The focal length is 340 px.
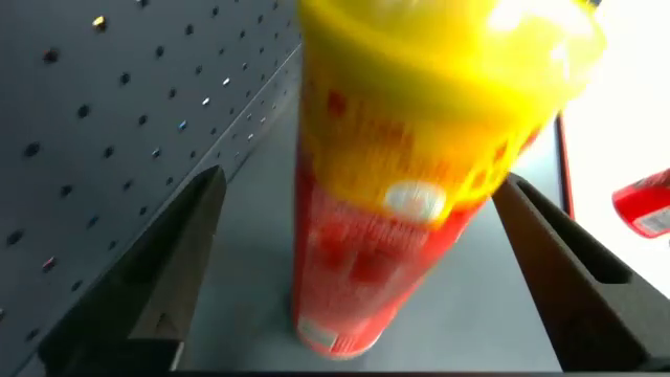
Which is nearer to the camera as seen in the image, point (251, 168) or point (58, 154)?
point (58, 154)

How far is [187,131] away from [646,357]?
233 mm

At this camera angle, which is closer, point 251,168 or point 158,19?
point 158,19

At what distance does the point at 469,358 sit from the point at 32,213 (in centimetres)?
25.1

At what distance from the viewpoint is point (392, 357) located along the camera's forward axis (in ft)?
0.73

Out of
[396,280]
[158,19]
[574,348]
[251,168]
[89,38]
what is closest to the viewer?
[574,348]

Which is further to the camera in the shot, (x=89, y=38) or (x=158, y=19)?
(x=158, y=19)

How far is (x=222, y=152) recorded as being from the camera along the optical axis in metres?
0.27

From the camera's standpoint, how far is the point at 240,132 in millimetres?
294

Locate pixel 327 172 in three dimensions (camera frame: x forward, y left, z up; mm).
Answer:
(84, 2, 6)

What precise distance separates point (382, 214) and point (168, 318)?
5.7cm

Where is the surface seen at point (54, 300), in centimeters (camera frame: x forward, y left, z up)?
(16.4, 13.5, -5.0)

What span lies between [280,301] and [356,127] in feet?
0.64

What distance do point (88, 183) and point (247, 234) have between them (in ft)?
0.40

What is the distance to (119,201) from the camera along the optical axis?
18.5 centimetres

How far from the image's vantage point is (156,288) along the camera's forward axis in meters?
0.08

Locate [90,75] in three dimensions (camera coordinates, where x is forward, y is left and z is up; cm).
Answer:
(14.6, 10.6, 5.2)

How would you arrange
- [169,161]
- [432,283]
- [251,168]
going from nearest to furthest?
1. [169,161]
2. [432,283]
3. [251,168]

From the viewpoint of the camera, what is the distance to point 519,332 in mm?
239

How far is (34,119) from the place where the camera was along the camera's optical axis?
13.0 cm

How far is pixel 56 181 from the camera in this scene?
0.15m

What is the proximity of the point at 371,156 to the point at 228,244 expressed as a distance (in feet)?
0.70

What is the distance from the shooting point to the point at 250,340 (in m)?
0.22
